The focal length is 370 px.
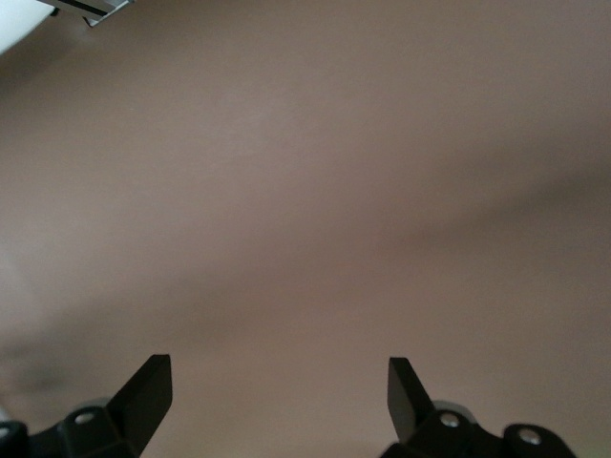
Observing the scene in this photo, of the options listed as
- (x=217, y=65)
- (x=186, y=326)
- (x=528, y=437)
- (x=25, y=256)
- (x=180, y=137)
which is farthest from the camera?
(x=25, y=256)

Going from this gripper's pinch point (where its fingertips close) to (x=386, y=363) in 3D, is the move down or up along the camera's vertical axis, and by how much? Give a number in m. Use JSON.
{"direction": "down", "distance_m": 0.146}

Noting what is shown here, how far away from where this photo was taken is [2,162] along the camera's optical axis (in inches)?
25.06

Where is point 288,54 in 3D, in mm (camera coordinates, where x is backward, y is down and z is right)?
(-480, -230, -25)

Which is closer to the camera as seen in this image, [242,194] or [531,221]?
[531,221]

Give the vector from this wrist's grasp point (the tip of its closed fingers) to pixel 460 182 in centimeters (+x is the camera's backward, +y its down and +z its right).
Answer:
(-31.1, -12.1, 20.8)

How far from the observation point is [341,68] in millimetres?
470

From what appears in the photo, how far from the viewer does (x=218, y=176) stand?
551 mm

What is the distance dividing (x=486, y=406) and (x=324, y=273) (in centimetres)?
31.8

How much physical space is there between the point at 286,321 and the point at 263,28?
0.425 metres

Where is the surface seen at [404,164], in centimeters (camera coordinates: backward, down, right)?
(-48.5, -8.7, 12.7)

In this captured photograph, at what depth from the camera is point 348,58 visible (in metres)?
0.465

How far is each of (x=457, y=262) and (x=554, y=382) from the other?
0.224 metres

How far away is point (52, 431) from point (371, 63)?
1.548 feet

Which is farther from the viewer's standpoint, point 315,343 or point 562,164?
point 315,343

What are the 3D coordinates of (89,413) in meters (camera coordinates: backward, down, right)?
(-0.110, 0.055, -0.066)

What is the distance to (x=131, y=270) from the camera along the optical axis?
2.085 ft

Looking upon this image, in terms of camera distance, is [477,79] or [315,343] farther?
[315,343]

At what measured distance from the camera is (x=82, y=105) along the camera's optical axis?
0.569 metres

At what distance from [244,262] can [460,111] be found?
0.371 meters

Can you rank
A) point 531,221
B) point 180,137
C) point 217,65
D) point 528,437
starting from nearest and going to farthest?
point 528,437
point 531,221
point 217,65
point 180,137

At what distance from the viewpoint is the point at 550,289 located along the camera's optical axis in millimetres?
486

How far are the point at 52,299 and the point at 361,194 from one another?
61.7cm

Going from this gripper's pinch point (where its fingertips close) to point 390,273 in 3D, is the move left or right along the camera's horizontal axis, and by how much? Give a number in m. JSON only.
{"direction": "right", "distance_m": 0.130}

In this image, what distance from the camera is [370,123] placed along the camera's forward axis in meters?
0.481

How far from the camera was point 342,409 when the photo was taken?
0.614 m

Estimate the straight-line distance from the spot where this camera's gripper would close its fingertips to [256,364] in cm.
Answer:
50.0
